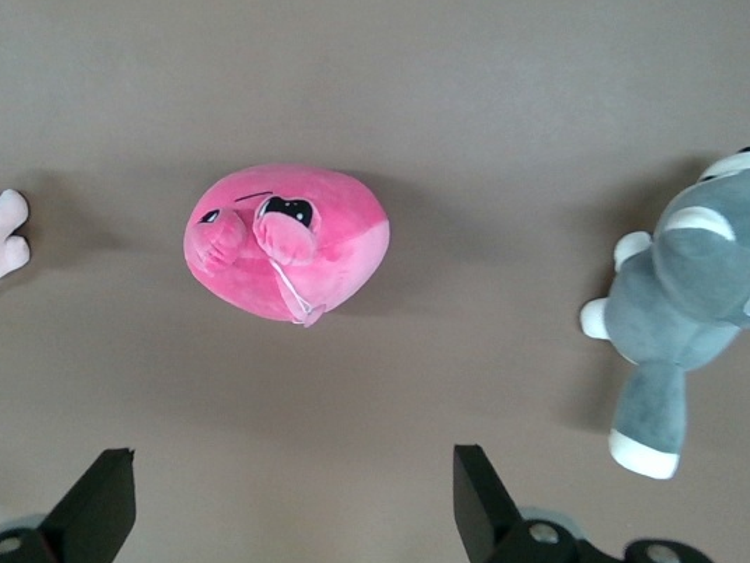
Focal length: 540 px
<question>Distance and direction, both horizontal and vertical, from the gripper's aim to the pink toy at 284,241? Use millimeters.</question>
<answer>Left 19 mm, up 45 mm.</answer>
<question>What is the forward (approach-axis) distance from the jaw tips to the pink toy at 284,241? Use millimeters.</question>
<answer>Roughly 235 mm.</answer>
